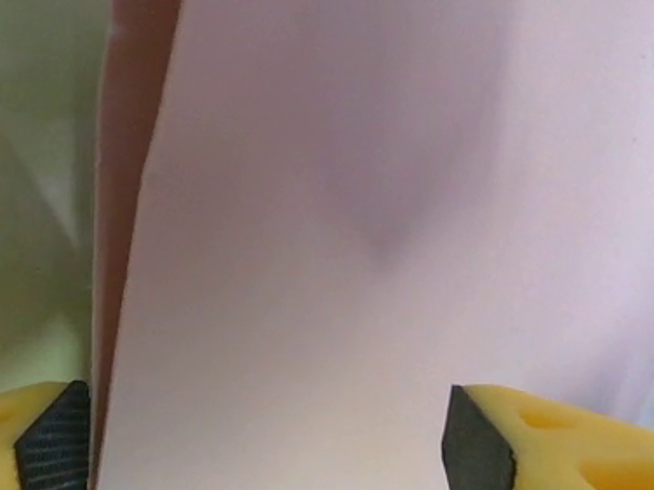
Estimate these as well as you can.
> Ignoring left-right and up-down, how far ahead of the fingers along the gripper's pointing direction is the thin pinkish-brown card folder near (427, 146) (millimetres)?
61 mm
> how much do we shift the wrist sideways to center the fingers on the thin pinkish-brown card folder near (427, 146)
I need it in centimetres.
right 3.4 cm
